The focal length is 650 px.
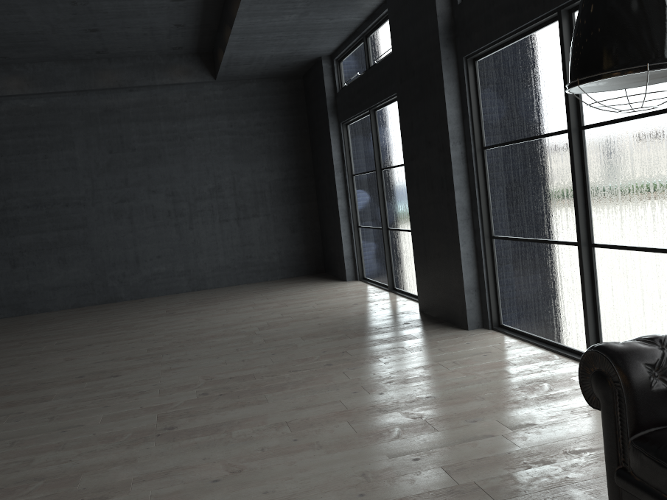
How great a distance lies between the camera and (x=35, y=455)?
173 inches

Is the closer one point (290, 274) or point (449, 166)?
point (449, 166)

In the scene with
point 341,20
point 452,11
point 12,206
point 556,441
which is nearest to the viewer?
point 556,441

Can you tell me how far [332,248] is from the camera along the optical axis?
1188cm

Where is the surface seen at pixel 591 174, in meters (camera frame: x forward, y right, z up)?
(4.78, 1.88, 0.55)

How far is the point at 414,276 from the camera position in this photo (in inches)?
342

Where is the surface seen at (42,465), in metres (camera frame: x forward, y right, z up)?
(4.18, -1.86, -1.38)

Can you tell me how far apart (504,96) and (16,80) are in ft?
29.1

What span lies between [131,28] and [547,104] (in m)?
6.97

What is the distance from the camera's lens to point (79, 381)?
20.7ft

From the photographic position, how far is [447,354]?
18.9 ft

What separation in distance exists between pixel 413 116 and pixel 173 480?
485 cm

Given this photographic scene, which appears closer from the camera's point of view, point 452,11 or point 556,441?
point 556,441

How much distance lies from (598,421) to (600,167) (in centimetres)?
182

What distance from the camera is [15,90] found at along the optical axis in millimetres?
11123

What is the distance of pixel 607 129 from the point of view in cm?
453

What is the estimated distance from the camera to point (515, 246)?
5.99 meters

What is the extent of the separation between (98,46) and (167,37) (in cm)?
114

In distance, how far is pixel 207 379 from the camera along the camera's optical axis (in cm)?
582

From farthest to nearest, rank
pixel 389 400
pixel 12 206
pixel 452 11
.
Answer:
pixel 12 206
pixel 452 11
pixel 389 400

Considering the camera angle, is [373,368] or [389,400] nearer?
[389,400]

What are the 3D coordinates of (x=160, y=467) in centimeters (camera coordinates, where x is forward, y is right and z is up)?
(394, -104, -131)

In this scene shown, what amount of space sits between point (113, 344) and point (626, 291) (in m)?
5.84
